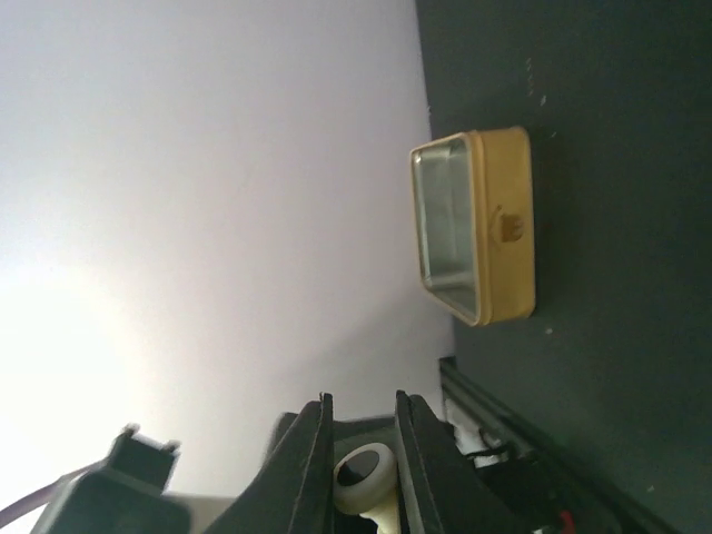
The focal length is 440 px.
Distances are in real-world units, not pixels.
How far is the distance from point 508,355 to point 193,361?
460 millimetres

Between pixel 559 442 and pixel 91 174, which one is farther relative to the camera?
pixel 91 174

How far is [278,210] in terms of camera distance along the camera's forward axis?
672mm

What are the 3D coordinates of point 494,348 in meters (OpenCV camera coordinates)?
(0.169, 0.095, 0.513)

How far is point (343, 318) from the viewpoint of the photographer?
69.7cm

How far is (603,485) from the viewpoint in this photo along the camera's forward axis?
1.128 ft

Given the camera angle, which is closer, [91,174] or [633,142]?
[633,142]

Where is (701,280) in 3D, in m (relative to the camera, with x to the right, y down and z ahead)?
(0.194, 0.007, 0.238)

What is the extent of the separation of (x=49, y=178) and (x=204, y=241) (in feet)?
0.77

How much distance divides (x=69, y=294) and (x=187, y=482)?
0.34m

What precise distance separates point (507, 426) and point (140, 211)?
57.5 cm

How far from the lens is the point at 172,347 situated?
66.2 centimetres

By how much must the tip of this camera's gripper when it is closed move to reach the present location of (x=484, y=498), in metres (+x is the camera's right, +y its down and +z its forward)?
(0.014, -0.004, -0.041)

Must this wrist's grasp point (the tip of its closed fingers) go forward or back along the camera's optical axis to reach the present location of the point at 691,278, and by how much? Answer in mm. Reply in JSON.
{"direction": "forward", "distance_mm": 149}

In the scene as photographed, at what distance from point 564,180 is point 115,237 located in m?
0.60

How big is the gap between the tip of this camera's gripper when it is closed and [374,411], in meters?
0.65

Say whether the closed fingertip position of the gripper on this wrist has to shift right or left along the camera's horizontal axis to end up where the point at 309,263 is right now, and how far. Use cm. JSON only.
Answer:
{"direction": "left", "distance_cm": 6.8}

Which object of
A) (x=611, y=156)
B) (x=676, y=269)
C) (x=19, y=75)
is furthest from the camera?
(x=19, y=75)

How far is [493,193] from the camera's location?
1.265ft

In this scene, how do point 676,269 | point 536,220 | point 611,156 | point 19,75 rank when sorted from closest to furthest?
point 676,269 → point 611,156 → point 536,220 → point 19,75

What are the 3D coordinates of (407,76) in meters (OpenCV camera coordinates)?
(0.089, -0.305, 0.689)

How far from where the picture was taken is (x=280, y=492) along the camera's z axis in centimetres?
5.6

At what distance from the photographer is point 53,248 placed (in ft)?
2.06

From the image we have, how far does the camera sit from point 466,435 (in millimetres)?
626

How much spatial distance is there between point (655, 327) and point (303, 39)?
2.012ft

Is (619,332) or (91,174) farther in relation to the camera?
(91,174)

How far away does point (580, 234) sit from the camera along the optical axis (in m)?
0.34
